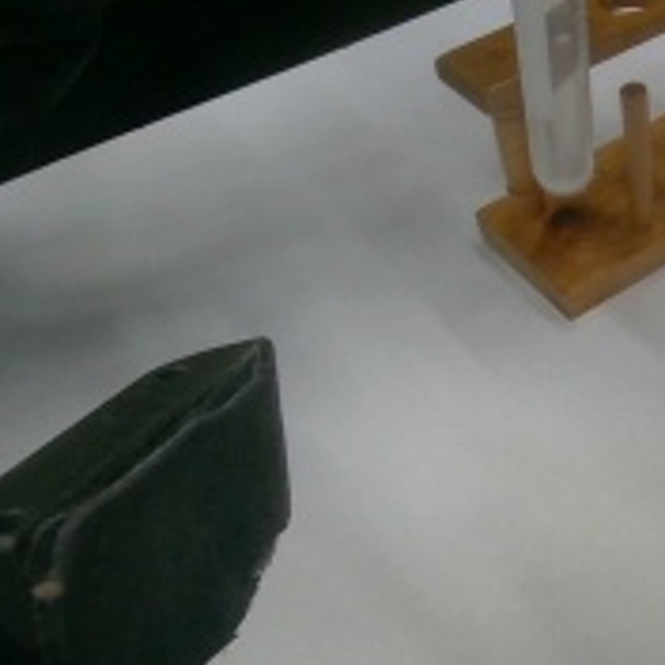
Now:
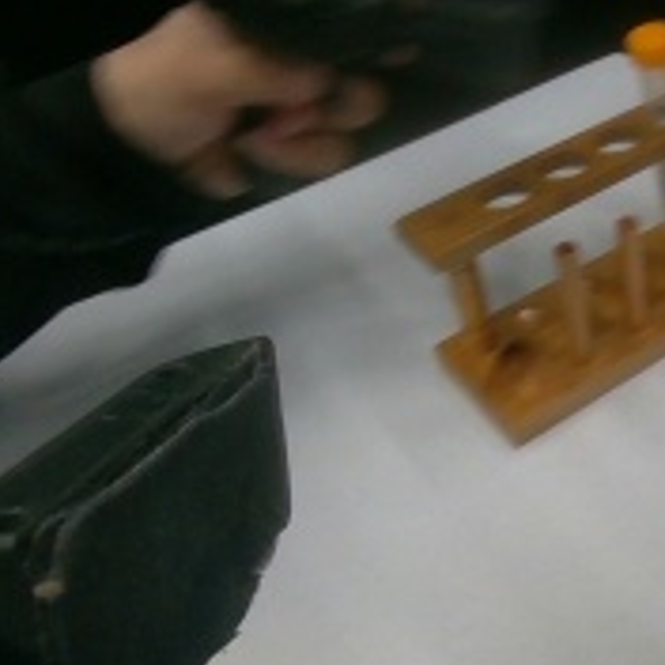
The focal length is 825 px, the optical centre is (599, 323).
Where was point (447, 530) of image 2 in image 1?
[498, 407]
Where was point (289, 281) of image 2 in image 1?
[307, 150]
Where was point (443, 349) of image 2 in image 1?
[487, 214]
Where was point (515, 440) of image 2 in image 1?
[569, 311]
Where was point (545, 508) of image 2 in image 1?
[607, 384]
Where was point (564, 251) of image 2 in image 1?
[633, 92]
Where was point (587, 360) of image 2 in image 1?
[648, 226]
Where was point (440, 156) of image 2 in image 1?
[467, 23]
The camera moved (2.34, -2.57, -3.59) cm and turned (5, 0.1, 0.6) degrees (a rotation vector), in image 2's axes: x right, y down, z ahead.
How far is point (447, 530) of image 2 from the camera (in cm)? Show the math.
Match in image 1: (498, 407)
Lens distortion: small
With the camera's turn undone = (498, 407) rotated by (-5, -0.1, -0.6) degrees = (497, 482)
Parallax in x = 497 - 447 = 50 px
Pixels from centre = 497 - 599 = -102 px
Depth = (focal length * move right - pixels from centre * move ahead) / parallax = (825 * 2.34 - (-102) * (-3.59)) / 50 = (1930.5 - 366.18) / 50 = 1564.32 / 50 = 31.3 cm
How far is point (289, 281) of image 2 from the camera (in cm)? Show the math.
Match in image 1: (307, 150)
Lens distortion: small
With the camera's turn undone = (307, 150) rotated by (-5, -0.1, -0.6) degrees = (308, 227)
Parallax in y = 227 - 281 = -54 px
Pixels from centre = 227 - 323 = -96 px
Depth = (focal length * move down - pixels from centre * move ahead) / parallax = (825 * (-2.57) - (-96) * (-3.59)) / (-54) = (-2120.25 - 344.64) / (-54) = -2464.89 / (-54) = 45.6 cm
